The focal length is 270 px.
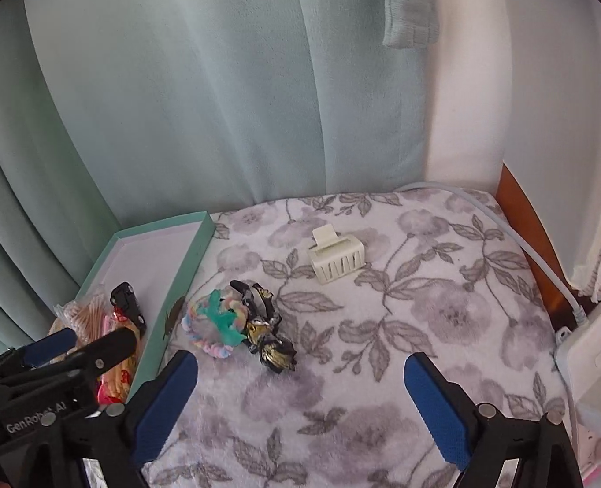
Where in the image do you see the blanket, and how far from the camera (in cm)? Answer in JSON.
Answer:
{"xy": [404, 319], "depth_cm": 21.7}

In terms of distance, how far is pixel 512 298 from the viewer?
0.196 metres

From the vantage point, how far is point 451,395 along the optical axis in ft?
0.221

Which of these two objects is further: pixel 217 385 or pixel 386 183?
pixel 386 183

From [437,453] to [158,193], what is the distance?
1.542 feet

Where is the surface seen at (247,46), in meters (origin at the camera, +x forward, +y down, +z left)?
(0.221, -0.205, 0.052)

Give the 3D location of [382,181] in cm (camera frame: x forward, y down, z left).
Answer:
(34.0, -8.4, -10.7)

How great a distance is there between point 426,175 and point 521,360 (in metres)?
0.263

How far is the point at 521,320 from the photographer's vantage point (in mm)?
179

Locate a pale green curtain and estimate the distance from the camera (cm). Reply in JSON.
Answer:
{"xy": [205, 120], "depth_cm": 29.7}

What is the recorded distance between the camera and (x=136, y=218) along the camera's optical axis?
42.6 centimetres

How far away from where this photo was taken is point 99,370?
0.104 meters

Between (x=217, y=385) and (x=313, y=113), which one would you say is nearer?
(x=217, y=385)

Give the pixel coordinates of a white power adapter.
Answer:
[594,358]

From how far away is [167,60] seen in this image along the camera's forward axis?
231 mm

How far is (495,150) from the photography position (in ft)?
0.922

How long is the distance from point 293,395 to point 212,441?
0.084m

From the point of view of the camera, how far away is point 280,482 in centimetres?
14.1

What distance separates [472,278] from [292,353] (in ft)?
0.610

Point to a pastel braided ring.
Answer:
(205,344)

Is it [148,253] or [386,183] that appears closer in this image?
[386,183]
